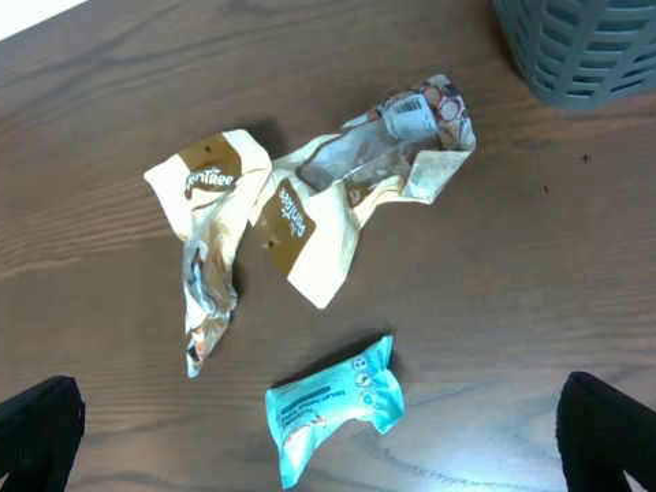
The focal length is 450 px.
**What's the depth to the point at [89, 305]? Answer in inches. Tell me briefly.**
Along the camera's viewing axis, the point at [89, 305] is 18.6 inches out.

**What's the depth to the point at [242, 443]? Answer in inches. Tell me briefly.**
Along the camera's viewing axis, the point at [242, 443] is 15.8 inches out.

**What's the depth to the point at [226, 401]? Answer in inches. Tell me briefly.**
Along the camera's viewing axis, the point at [226, 401] is 16.3 inches out.

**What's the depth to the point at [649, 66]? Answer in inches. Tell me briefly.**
Along the camera's viewing axis, the point at [649, 66] is 12.3 inches out.

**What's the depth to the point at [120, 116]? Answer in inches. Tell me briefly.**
Along the camera's viewing axis, the point at [120, 116] is 20.1 inches out.

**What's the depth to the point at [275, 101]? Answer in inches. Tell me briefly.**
Along the camera's viewing axis, the point at [275, 101] is 18.0 inches out.

